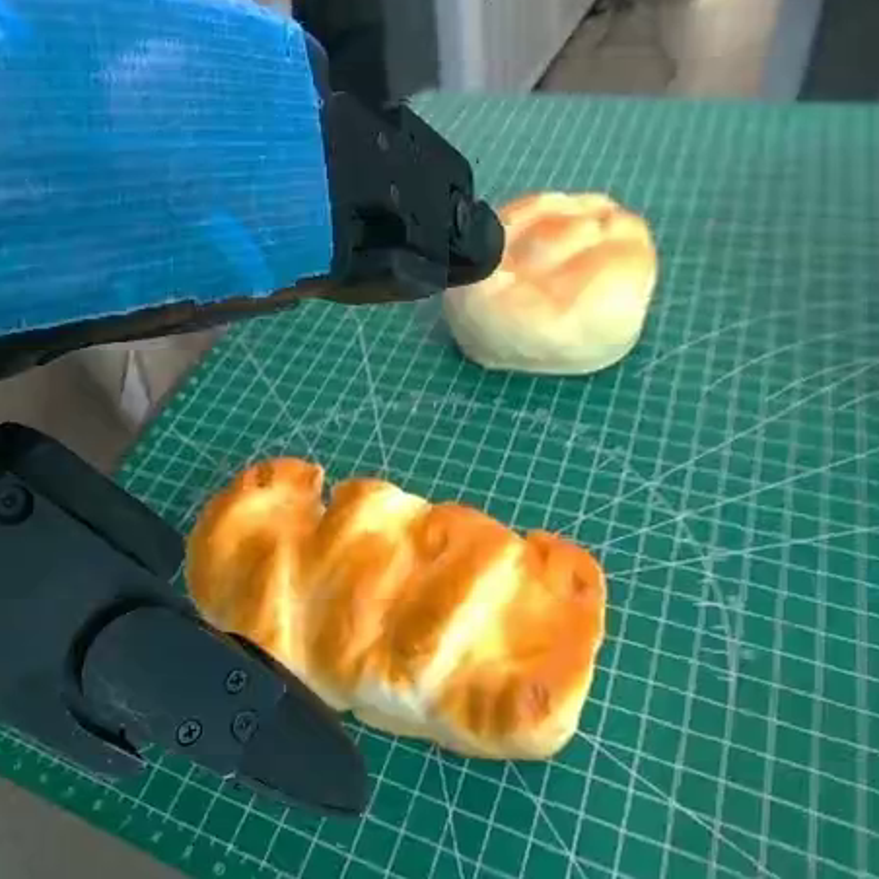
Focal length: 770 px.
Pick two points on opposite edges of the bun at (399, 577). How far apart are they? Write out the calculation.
Actual size ≈ 6.1 cm
Opposite edges: (358, 716), (423, 500)
Size in pixels = √((423 - 358)² + (716 - 500)²) = 226 px
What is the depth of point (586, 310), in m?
0.26
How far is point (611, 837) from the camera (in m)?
0.18
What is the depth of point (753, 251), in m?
0.31
